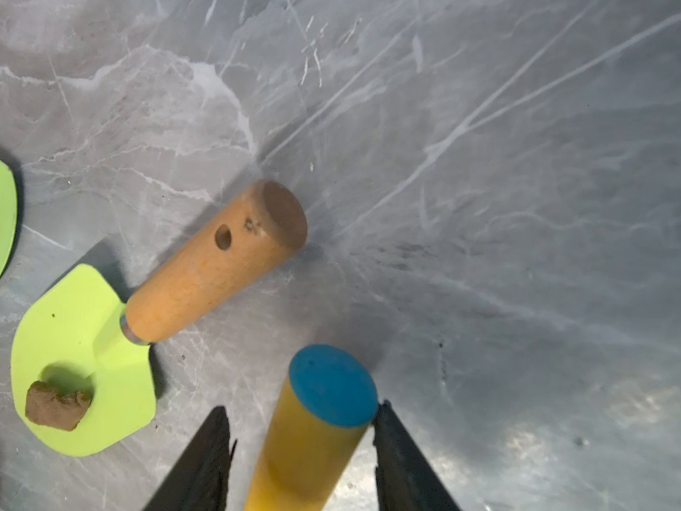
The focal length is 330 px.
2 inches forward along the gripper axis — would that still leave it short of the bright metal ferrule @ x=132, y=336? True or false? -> false
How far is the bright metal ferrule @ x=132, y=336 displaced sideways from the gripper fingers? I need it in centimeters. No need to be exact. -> Estimate: 7 centimeters left.
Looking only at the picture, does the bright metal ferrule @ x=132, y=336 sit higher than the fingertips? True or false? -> True.
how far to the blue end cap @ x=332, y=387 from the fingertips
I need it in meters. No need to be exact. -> About 0.02 meters from the blue end cap @ x=332, y=387.
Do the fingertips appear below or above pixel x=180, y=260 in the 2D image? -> In the 2D image, the fingertips are below pixel x=180, y=260.
